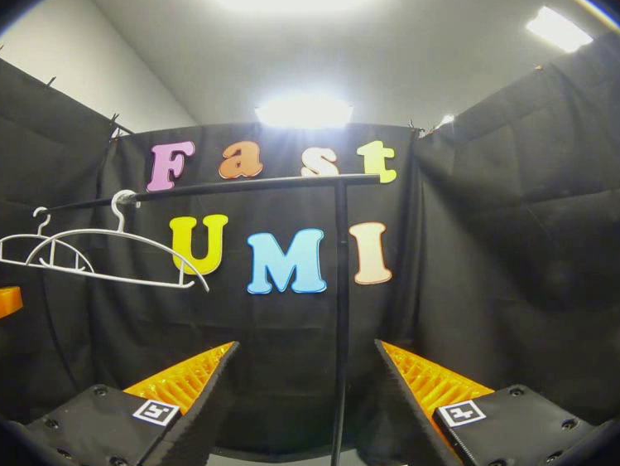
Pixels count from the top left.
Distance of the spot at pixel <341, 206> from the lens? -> Approx. 0.364 m
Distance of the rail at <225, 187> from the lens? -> Approx. 0.397 m
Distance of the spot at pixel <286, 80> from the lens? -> Approx. 2.441 m
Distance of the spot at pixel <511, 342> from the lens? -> Approx. 0.562 m
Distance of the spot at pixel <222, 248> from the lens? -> Approx. 1.134 m
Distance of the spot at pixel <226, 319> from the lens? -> Approx. 1.023 m
